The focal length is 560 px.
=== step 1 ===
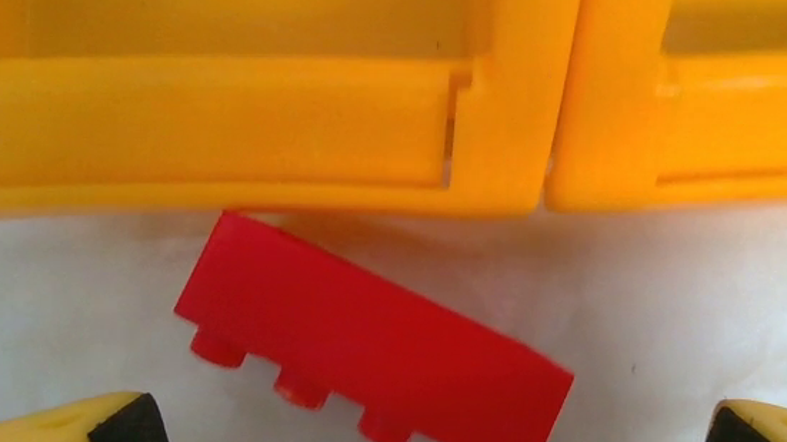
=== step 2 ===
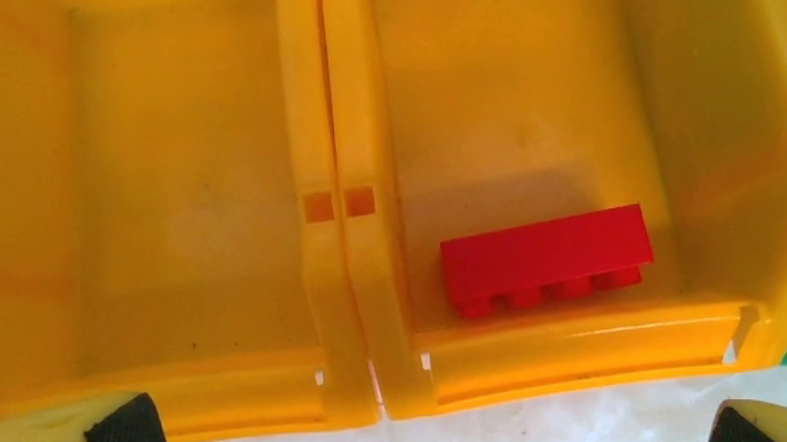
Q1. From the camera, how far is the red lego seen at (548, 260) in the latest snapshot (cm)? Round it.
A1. The camera is separated from the red lego seen at (548, 260) in the latest snapshot by 17 centimeters.

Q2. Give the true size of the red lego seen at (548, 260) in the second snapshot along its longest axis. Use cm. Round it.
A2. The span of the red lego seen at (548, 260) in the second snapshot along its longest direction is 6 centimeters.

